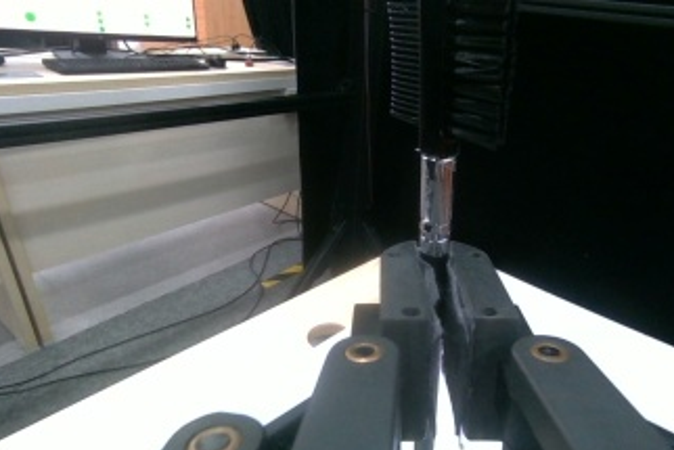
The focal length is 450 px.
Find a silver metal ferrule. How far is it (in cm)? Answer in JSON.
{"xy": [438, 168], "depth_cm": 9.2}
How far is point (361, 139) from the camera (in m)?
1.399
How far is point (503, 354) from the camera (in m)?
0.076
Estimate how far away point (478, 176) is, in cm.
126.9
